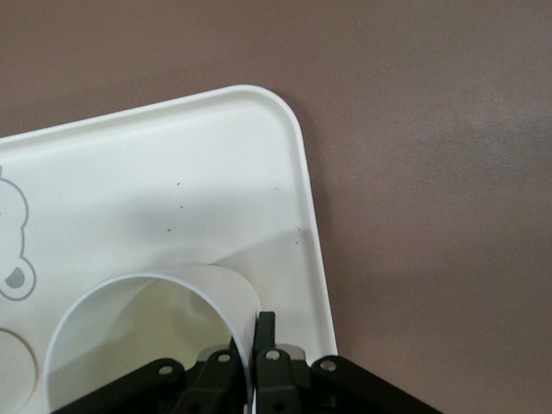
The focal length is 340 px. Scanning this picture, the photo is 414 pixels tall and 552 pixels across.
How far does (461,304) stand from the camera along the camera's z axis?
18.9 centimetres

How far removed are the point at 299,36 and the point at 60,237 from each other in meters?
0.196

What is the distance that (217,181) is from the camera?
199mm

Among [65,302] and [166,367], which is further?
[65,302]

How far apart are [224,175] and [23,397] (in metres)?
0.208

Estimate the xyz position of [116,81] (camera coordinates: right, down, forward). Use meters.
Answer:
(-0.100, -0.079, 0.205)

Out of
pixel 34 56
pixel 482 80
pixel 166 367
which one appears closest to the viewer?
pixel 166 367

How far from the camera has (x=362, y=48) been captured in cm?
18.5

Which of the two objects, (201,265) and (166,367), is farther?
(201,265)

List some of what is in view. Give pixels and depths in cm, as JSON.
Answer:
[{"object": "tray", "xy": [216, 172], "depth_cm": 19.9}]

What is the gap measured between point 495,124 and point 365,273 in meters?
0.108

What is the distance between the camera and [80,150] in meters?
0.210

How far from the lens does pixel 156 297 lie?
0.592 ft

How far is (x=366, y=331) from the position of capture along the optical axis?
0.197 m

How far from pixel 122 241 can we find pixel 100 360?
0.085m

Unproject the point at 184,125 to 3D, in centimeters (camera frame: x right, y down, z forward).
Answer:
(-5.6, -5.0, 19.9)

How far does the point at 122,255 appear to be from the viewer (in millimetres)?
212

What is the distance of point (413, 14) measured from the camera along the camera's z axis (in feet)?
0.592
